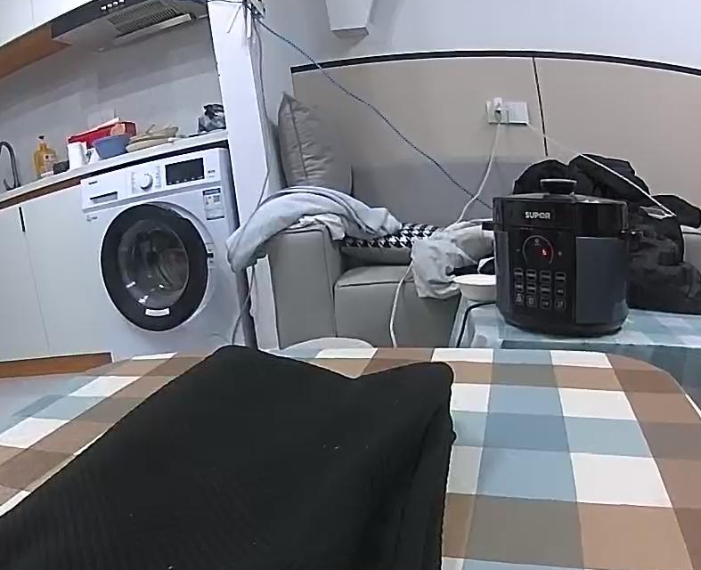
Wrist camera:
The distance between the lens and point [190, 110] is 7.1ft.
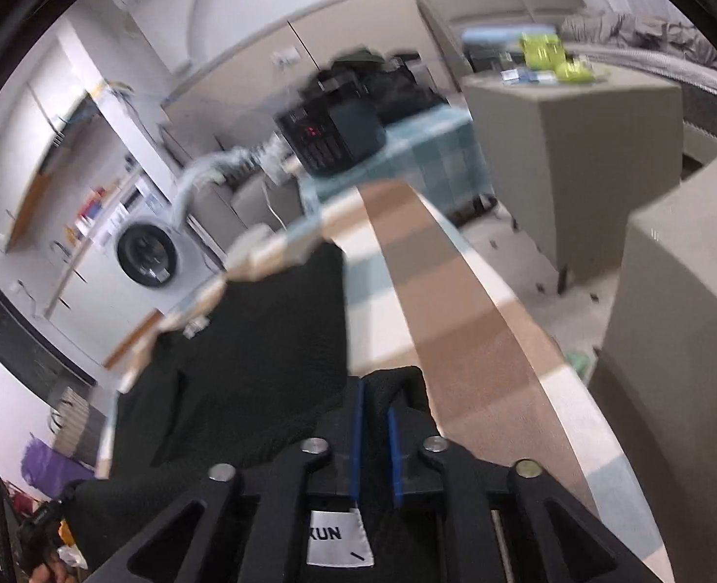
The distance between the lens and point [488, 83] is 1.5ft.
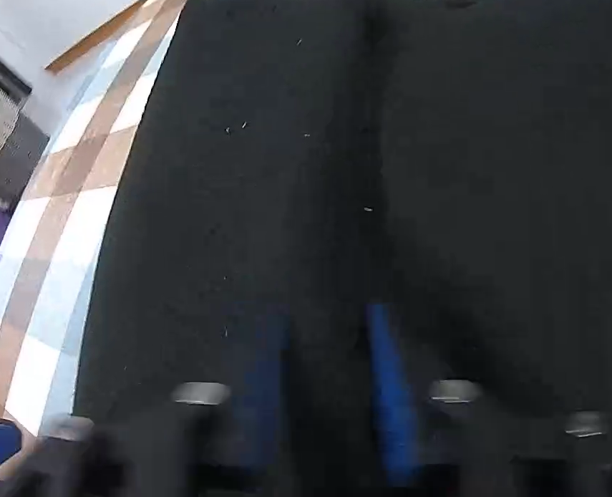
The distance between the lens and point [112, 90] is 1.3ft.
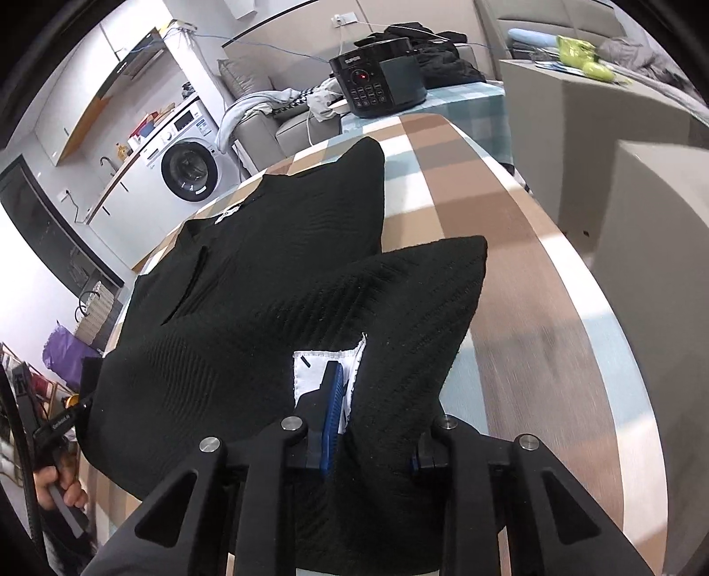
The distance between the lens and point [183, 129] is 3.6ft.
